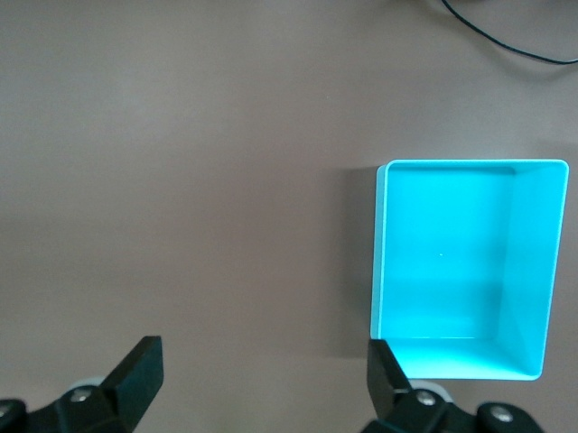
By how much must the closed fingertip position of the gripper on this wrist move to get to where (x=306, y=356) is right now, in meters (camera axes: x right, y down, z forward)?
(0.038, 0.189, 0.461)

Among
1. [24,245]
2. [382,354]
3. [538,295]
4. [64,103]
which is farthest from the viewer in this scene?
[24,245]

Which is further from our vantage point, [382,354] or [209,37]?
[209,37]

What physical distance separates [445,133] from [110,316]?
0.65m

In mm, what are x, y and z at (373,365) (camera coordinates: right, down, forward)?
(32, 58, 136)

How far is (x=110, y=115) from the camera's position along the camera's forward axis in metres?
0.56

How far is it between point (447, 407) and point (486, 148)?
549mm

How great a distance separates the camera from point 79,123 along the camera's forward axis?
56.5 cm

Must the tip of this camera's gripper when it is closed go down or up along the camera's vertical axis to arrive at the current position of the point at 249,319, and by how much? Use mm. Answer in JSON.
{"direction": "down", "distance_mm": 120}

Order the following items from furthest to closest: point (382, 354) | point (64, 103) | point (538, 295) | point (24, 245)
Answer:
point (24, 245), point (64, 103), point (538, 295), point (382, 354)

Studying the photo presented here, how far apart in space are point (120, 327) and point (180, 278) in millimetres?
150

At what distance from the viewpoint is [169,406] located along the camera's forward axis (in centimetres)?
65.2

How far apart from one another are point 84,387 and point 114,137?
21.34 inches

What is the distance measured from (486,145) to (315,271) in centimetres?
34.2

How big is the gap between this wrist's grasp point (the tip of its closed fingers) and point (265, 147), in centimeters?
43.6

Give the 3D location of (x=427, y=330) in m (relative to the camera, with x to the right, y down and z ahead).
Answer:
(0.240, 0.198, 0.611)

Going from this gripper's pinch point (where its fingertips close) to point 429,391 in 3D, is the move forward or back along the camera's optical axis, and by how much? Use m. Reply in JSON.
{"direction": "back", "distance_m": 0.058}

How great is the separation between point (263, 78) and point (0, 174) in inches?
18.52

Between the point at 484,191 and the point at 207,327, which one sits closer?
the point at 484,191

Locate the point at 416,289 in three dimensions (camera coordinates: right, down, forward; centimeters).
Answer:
(21.6, 12.2, 59.8)

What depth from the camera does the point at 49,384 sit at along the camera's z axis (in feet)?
2.13

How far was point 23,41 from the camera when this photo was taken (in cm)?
54.5

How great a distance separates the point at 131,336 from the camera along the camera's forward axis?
628 mm

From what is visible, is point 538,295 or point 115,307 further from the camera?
point 115,307

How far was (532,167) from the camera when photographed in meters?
0.52

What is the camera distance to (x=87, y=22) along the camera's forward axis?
1.764ft

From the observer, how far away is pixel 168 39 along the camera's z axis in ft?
1.77
